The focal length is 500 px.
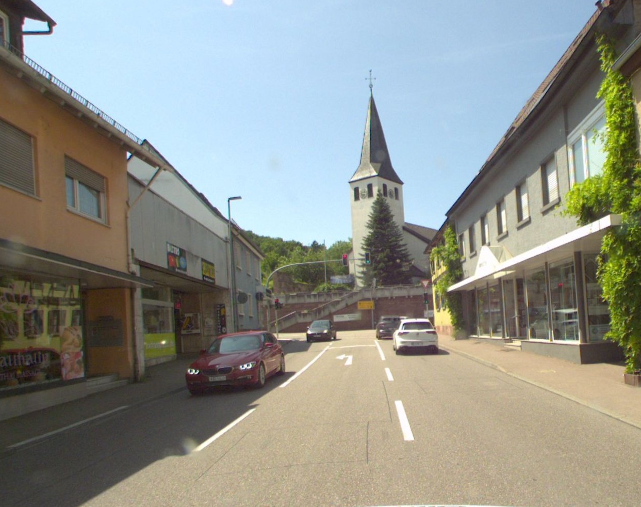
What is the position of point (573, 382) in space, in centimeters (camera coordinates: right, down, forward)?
(525, 262, 940)

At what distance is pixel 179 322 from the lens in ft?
90.7

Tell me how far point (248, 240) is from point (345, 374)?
804 inches

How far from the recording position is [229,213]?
93.9 feet

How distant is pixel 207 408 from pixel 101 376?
617cm

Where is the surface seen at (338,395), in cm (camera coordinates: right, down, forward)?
(39, 281, 987)

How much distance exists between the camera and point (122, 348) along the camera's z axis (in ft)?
50.5

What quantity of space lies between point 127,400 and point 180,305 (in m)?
15.3

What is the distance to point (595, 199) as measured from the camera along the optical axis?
9.80 m

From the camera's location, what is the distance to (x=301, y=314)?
64.2m

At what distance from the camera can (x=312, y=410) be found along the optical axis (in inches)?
334

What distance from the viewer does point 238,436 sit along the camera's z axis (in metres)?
7.26

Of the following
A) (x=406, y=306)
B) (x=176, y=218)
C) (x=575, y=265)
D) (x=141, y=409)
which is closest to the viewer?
(x=141, y=409)

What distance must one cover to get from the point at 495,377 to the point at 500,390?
2.12 m

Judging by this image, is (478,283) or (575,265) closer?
(575,265)

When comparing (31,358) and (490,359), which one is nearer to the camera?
(31,358)

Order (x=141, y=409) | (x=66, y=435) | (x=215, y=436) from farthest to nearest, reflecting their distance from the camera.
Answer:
(x=141, y=409) > (x=66, y=435) > (x=215, y=436)

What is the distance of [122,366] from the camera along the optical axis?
1532cm

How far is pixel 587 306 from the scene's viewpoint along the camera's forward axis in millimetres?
12104

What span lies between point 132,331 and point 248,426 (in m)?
9.08

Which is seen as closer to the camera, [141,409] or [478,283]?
[141,409]

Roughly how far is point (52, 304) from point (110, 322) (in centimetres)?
149

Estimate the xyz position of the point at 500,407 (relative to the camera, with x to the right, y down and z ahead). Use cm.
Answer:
(295, 247, 758)
